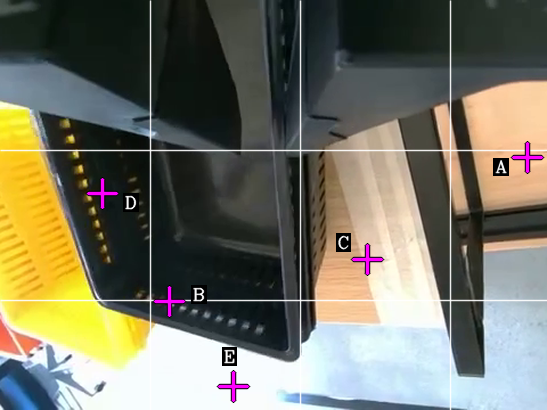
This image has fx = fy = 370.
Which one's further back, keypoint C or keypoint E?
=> Keypoint E
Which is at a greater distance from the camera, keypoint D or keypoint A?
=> Keypoint A
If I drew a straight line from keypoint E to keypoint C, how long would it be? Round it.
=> 79 inches
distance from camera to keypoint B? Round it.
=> 8 inches
